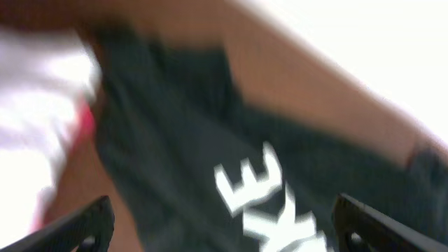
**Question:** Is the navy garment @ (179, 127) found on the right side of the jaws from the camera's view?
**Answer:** No.

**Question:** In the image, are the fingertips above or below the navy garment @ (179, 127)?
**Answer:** In the image, the fingertips are below the navy garment @ (179, 127).

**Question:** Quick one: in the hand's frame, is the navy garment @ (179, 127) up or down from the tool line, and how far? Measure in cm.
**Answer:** The up/down move of the end effector in its own frame that lines it up with the navy garment @ (179, 127) is 5.6 centimetres down.

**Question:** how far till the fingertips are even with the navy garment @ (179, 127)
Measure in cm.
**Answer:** The approach depth from the fingertips to the navy garment @ (179, 127) is about 19.0 centimetres.

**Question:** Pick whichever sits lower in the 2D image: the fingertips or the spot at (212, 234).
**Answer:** The spot at (212, 234) is lower in the 2D image.

